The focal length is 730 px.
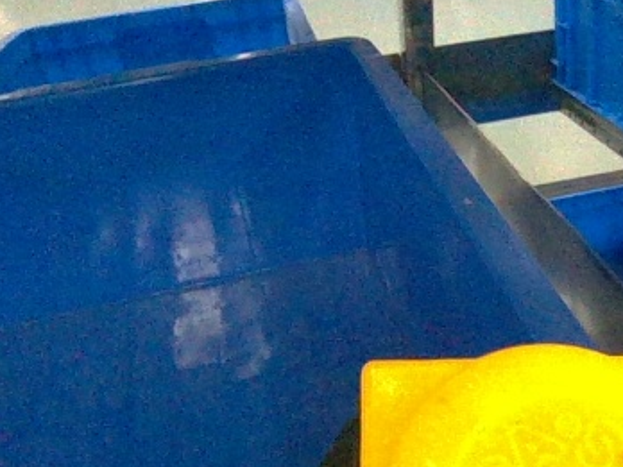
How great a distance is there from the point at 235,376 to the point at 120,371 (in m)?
0.083

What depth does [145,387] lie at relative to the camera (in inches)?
19.58

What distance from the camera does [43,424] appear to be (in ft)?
1.591

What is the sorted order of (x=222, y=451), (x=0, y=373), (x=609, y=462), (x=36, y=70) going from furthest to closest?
(x=36, y=70), (x=0, y=373), (x=222, y=451), (x=609, y=462)

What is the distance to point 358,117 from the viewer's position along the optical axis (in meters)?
0.504

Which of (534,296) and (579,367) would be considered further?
(534,296)

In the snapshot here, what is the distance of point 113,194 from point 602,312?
1.152ft

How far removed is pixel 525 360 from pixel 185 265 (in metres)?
0.519

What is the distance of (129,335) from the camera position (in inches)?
21.49

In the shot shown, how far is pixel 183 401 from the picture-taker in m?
0.479

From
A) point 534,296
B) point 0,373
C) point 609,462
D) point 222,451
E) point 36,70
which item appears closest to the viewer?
point 609,462

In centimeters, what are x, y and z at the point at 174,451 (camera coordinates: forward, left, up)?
(44.5, 8.2, -13.3)

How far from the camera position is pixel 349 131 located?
1.744ft

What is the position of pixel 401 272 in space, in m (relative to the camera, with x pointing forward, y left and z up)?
(0.459, -0.058, -0.025)

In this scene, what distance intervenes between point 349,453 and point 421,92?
2.865 ft

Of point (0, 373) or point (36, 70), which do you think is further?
point (36, 70)

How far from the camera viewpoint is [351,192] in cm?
55.5

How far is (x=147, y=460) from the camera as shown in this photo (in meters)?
0.444

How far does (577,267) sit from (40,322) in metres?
0.404

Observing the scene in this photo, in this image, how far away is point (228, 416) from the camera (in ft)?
1.513

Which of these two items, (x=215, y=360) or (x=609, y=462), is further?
(x=215, y=360)

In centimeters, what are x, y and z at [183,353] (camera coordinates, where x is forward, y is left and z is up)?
(51.8, 8.8, -8.5)
